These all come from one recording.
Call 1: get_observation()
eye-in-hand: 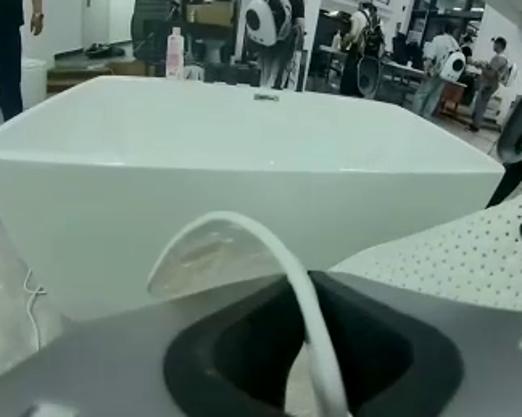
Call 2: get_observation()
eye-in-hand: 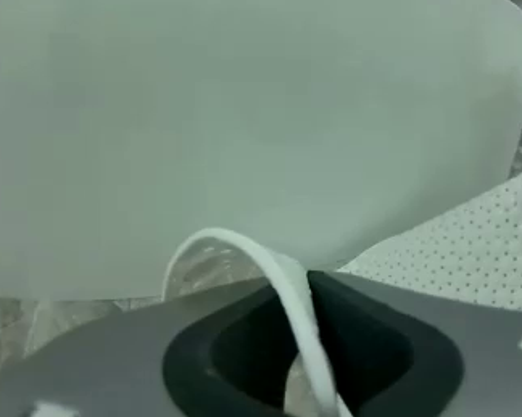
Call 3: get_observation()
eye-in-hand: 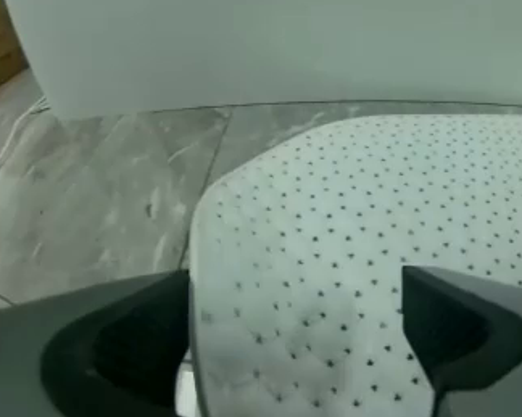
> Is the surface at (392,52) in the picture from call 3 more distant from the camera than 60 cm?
No
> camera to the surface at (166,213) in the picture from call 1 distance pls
54.9 cm
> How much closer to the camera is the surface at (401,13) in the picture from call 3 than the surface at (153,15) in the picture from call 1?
241.9 cm
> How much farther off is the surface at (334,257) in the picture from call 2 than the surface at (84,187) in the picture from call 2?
16.5 cm
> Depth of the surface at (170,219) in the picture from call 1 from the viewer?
56.1 cm
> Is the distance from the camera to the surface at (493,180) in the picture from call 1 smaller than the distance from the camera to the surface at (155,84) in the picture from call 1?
Yes
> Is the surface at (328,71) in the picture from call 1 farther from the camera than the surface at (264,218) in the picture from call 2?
Yes
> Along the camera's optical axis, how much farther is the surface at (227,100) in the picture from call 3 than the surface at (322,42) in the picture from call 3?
7.9 cm
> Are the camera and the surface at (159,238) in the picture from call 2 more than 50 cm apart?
No
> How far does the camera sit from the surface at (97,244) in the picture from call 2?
37.8 cm
